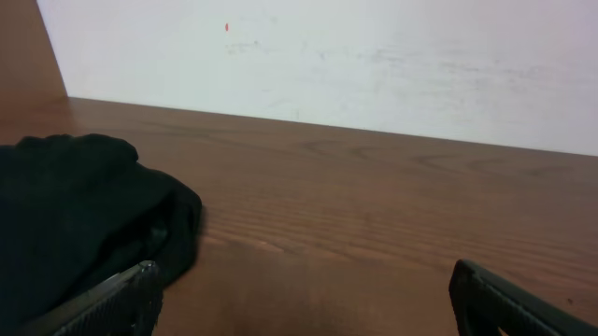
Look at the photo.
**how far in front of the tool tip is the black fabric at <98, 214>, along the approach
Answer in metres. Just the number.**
0.106

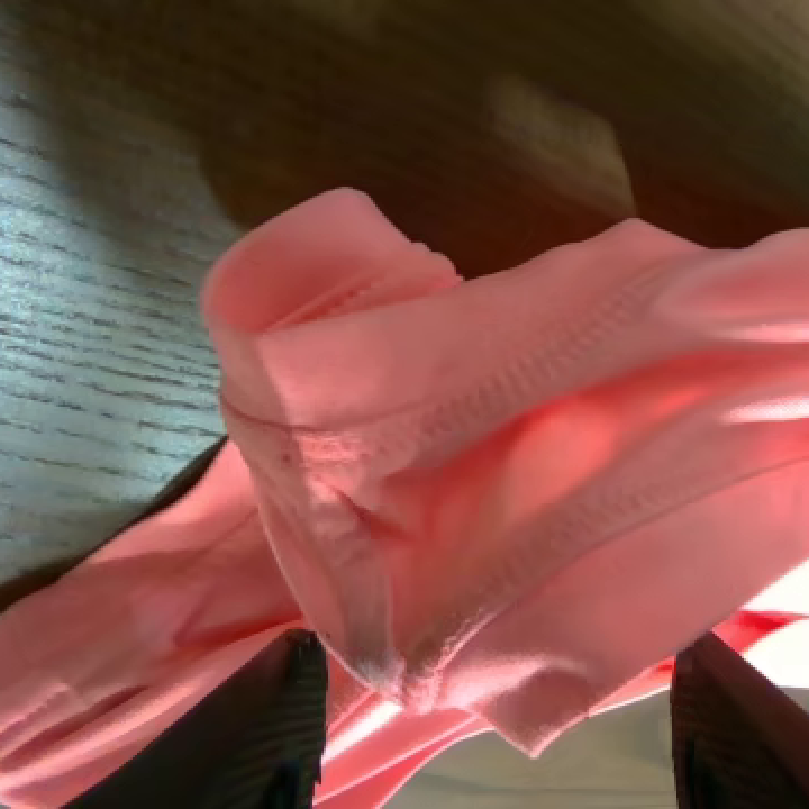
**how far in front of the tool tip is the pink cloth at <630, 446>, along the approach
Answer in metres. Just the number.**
0.025

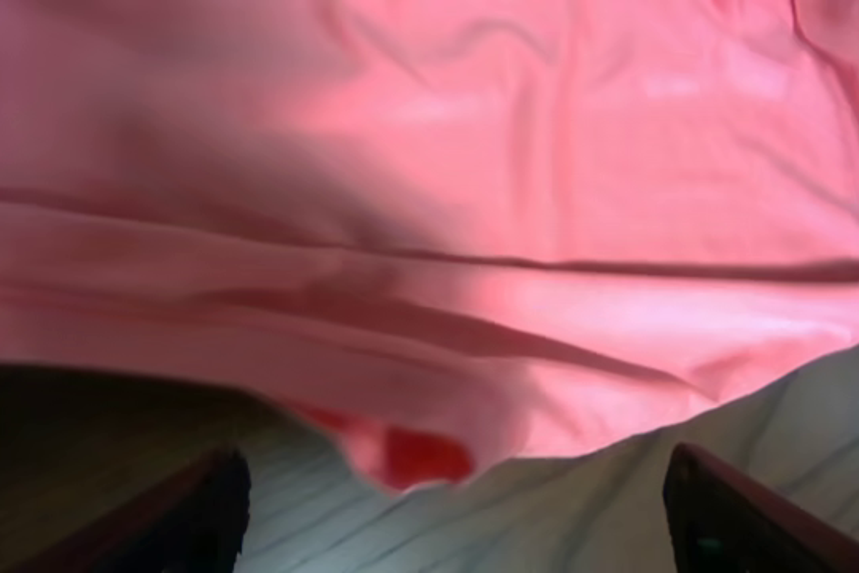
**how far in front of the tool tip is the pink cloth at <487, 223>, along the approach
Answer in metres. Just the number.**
0.107

